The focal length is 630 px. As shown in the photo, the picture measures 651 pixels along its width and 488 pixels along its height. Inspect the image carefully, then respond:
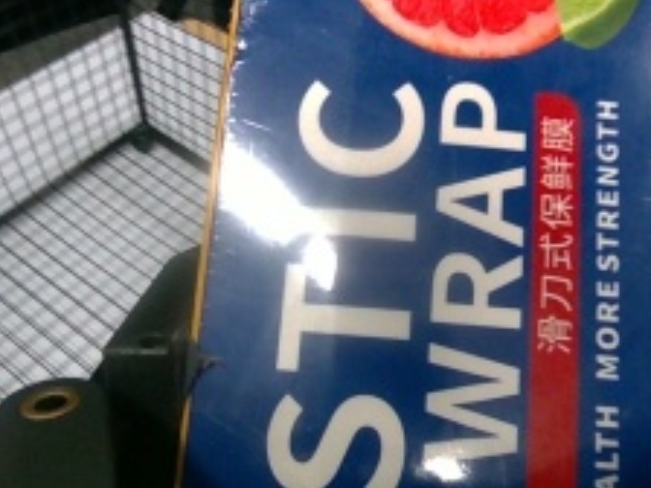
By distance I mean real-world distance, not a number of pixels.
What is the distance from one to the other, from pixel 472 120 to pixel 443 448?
33mm

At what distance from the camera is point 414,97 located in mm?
66

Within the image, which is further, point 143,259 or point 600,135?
point 143,259

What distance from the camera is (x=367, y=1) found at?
0.069 meters

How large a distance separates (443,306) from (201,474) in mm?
28

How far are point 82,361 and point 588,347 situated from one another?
330mm

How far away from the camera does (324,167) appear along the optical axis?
6.5 cm

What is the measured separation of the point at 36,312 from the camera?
364mm

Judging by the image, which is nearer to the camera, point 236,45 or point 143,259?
point 236,45

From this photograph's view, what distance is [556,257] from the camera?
63 mm

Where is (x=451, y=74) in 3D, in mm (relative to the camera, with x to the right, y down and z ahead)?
(13, -18, 67)

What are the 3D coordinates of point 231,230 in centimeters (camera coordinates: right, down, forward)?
(-1.0, -0.1, 6.5)

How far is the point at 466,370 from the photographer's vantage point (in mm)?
61

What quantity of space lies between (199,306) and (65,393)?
0.016m

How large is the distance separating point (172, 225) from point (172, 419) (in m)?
0.356

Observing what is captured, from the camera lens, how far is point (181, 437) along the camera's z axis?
0.061 m

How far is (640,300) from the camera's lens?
62 mm

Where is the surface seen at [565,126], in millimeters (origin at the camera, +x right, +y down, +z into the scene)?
(25, -12, 66)

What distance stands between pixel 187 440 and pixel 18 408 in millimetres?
17

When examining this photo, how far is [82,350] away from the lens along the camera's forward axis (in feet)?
1.148

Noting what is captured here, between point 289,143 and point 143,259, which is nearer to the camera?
point 289,143
